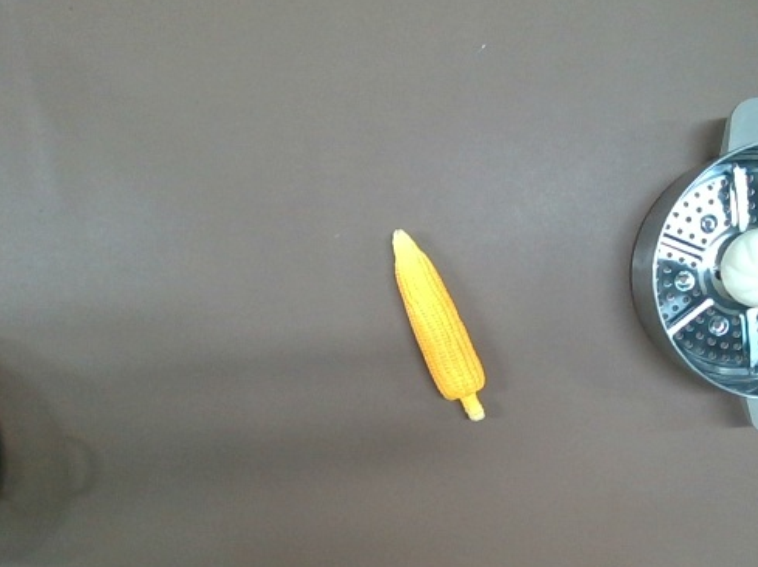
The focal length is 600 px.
Am I right that the corn is wider than 100 mm? Answer yes or no.
No.
What distance separates the corn from the camera? I need it in mm. No need to be exact. Tell me briefly.
From the lens, the corn is about 595 mm away.
Along whichever side is longest, how long is the corn? I need it in mm. No need to be exact. Tell me briefly.
Physically, the corn is about 210 mm in length.
